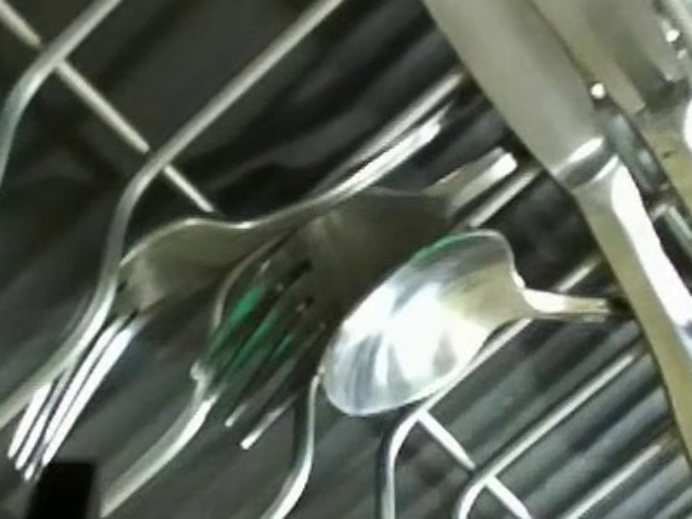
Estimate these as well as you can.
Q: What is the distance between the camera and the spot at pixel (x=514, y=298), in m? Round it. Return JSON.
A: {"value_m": 0.28}
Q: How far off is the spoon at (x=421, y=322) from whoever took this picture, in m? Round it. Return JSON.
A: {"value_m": 0.26}
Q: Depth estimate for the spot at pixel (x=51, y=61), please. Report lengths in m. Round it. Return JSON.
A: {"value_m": 0.23}
